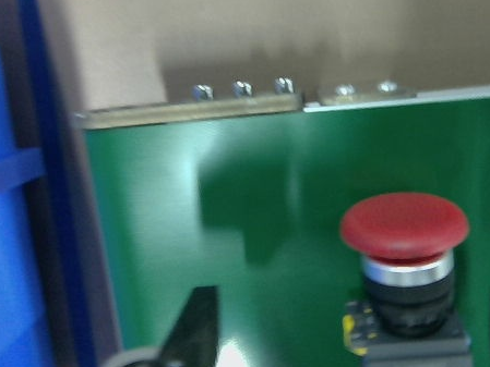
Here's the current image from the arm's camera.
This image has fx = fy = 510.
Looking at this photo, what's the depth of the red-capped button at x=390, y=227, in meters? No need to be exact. 0.18 meters.
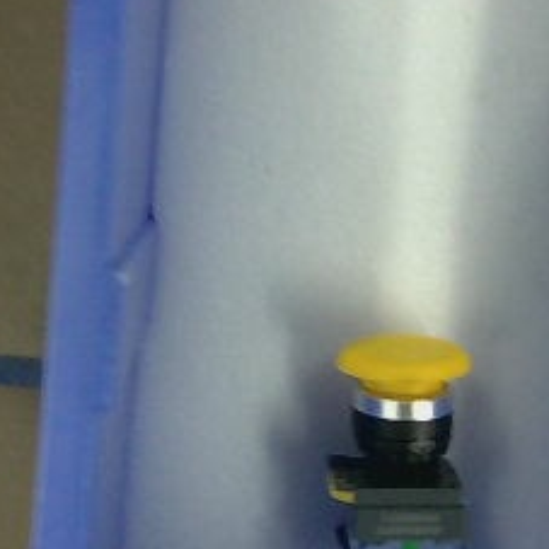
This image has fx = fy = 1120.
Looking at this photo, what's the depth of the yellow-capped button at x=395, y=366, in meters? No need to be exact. 0.31 meters.
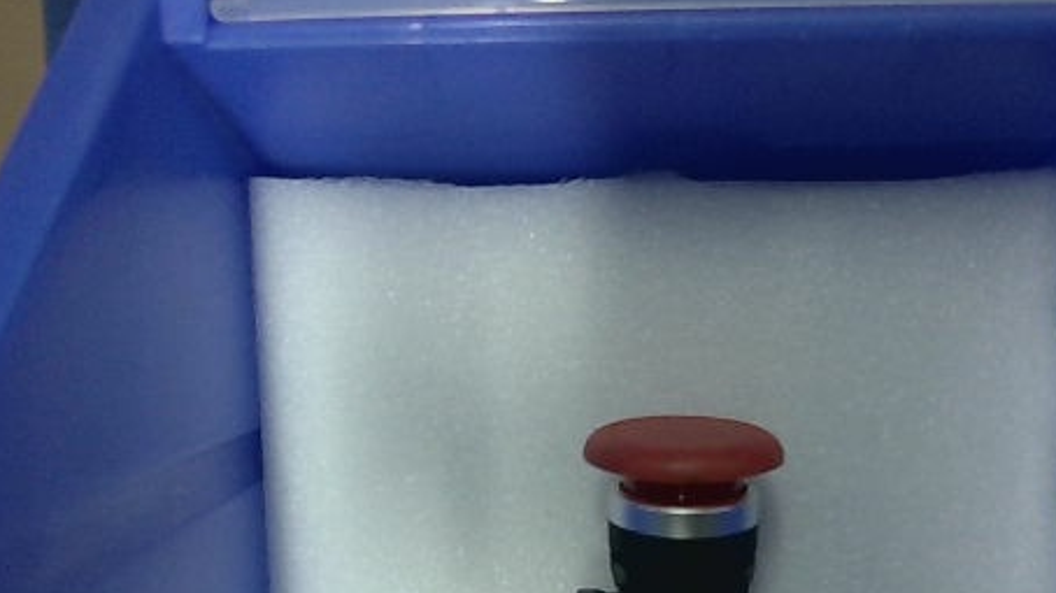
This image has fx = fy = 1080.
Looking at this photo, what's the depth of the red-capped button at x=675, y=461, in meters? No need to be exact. 0.19 meters.
